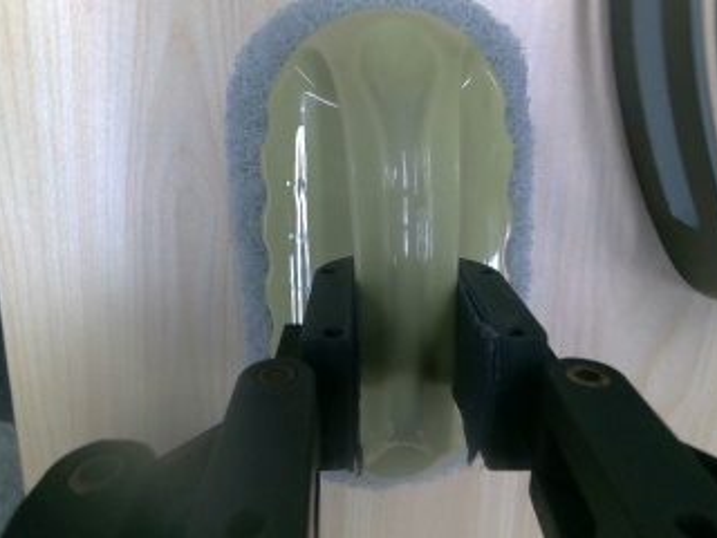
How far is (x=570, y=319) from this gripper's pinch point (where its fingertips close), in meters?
0.103

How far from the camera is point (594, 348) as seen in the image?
189 mm

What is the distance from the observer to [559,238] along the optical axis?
0.177m

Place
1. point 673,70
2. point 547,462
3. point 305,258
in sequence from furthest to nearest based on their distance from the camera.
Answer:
1. point 673,70
2. point 305,258
3. point 547,462

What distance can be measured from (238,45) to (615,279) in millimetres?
157

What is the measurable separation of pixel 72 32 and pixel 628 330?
224 millimetres

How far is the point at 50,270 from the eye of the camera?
0.181 meters

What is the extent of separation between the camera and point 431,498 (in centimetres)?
20.8

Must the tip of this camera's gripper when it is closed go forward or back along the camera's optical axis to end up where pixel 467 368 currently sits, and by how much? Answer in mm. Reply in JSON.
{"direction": "back", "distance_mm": 29}

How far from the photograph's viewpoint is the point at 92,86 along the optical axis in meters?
0.163

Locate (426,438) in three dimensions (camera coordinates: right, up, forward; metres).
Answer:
(0.013, -0.032, 0.091)

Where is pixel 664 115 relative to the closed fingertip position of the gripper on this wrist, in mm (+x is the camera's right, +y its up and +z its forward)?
(82, 52, 32)

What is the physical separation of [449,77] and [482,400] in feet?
0.183

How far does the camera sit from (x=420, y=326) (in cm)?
8.9

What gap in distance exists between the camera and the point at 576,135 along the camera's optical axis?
167 mm

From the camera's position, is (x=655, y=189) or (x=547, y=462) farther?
(x=655, y=189)

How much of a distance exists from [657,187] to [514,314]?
0.115 metres

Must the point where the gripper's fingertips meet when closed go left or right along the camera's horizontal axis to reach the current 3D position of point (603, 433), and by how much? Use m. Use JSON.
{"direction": "right", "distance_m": 0.020}

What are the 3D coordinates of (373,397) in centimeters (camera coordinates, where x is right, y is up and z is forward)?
(0.3, -2.4, 9.1)

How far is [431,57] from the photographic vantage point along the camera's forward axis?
0.282ft

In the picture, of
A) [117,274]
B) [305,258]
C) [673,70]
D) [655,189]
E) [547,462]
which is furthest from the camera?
[117,274]

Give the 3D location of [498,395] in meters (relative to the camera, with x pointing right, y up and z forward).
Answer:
(0.021, -0.019, 0.074)

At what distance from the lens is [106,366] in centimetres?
19.2

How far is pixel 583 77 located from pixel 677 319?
0.324 feet

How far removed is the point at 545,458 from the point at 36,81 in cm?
18.8

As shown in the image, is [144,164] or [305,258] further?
[144,164]

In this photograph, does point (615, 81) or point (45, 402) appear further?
point (45, 402)
